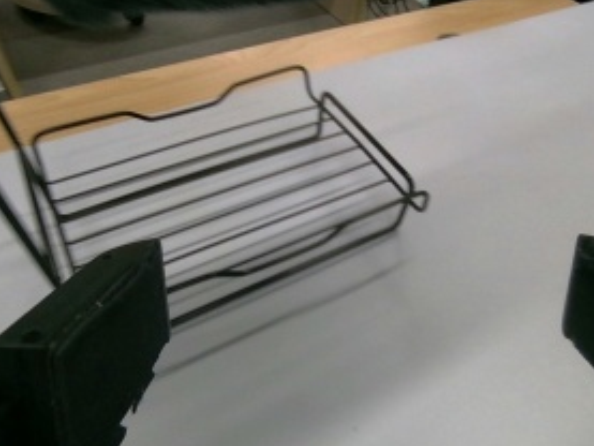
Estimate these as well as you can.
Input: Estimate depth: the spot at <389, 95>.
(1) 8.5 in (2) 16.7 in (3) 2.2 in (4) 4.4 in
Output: 2
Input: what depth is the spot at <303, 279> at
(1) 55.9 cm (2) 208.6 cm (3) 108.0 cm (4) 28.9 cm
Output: 4
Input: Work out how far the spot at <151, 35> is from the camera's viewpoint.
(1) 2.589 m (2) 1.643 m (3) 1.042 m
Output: 2
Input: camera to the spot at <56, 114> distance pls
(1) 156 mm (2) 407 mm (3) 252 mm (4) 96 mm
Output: 2
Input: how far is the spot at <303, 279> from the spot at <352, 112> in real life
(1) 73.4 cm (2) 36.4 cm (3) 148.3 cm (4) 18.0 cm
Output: 4
